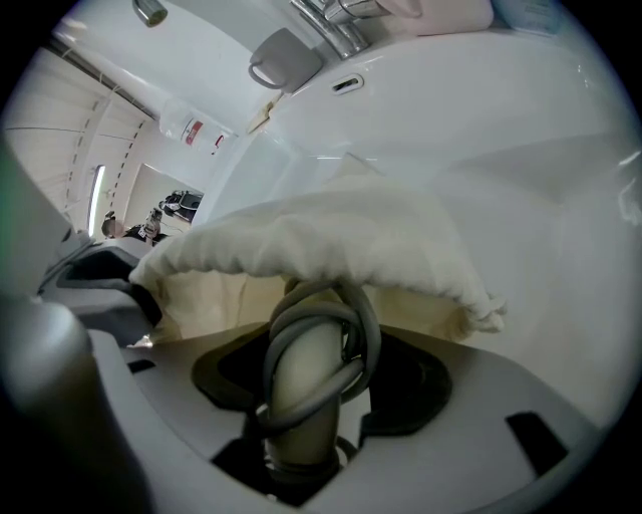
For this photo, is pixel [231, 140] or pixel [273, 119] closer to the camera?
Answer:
It looks like pixel [273, 119] is nearer.
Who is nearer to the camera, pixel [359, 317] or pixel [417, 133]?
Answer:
Pixel [359, 317], by the look of it.
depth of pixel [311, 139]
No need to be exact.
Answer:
Maybe 267 millimeters.
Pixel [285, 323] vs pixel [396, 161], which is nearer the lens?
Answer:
Going with pixel [285, 323].
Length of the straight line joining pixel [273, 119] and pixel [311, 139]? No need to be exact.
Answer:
About 113 millimeters.
